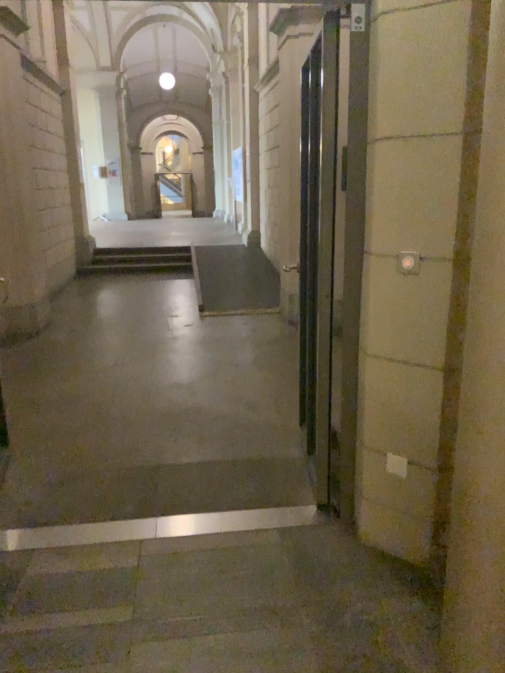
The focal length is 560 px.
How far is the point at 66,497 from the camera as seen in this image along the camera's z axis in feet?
9.12

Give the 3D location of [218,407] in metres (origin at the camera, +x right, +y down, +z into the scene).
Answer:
(-0.23, 0.55, 3.92)

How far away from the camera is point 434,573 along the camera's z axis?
84.4 inches

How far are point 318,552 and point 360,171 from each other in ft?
5.07

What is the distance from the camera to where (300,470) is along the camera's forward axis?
119 inches

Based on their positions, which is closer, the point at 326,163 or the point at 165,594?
the point at 165,594

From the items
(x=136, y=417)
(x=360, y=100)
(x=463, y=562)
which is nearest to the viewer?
(x=463, y=562)

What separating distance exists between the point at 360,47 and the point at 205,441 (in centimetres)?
228

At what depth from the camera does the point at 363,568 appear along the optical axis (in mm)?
2236

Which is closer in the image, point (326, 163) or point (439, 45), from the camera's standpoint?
point (439, 45)

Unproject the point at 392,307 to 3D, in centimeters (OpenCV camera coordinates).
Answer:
(53, -8, 210)

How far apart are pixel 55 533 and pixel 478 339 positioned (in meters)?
1.97

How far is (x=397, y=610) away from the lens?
2.02m

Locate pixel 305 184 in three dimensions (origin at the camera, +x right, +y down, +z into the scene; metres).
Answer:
(0.28, -0.76, 2.94)

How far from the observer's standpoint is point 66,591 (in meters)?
2.14

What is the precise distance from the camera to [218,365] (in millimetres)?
4777

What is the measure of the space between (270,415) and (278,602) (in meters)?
1.76

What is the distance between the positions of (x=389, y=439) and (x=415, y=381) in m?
0.28

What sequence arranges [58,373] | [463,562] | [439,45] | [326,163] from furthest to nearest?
1. [58,373]
2. [326,163]
3. [439,45]
4. [463,562]

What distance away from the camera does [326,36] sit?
2.17 meters

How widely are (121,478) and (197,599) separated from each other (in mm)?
1010

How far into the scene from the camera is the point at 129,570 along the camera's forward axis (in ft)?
7.36

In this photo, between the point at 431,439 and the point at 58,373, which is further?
the point at 58,373
